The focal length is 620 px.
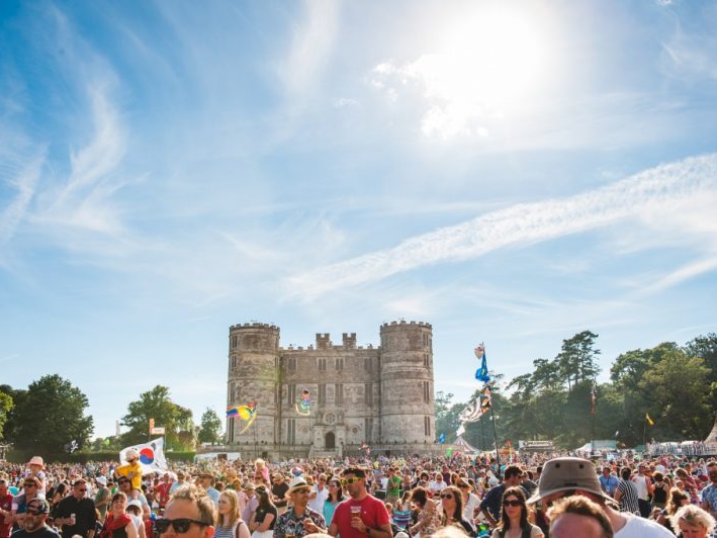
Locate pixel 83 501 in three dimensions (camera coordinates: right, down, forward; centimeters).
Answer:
(-350, 295, 780)

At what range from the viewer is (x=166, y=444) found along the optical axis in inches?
2941

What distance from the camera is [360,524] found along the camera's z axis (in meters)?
5.79

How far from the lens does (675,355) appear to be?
56.9 meters

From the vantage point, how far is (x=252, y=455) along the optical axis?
182 feet

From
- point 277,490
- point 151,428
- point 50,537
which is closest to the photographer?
point 50,537

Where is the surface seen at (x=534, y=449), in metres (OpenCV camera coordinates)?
(14.46, 14.88, 51.50)

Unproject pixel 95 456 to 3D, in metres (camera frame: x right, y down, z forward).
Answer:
(-24.22, 17.30, 56.54)

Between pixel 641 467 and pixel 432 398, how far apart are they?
42.5m

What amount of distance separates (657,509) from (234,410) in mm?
40580

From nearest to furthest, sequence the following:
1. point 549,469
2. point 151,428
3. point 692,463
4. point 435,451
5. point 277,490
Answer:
1. point 549,469
2. point 277,490
3. point 692,463
4. point 151,428
5. point 435,451

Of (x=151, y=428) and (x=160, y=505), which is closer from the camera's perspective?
(x=160, y=505)

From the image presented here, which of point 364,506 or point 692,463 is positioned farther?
point 692,463

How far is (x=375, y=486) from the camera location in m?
17.8

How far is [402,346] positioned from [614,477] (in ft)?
156

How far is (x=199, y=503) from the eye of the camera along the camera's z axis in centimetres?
297

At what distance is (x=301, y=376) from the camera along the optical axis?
61.0 m

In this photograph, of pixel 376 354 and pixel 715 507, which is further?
pixel 376 354

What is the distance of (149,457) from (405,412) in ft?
129

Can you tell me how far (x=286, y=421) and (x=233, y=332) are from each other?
10.0 metres

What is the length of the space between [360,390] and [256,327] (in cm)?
1183

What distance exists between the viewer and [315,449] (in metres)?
56.7

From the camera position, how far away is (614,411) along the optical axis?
61792 mm
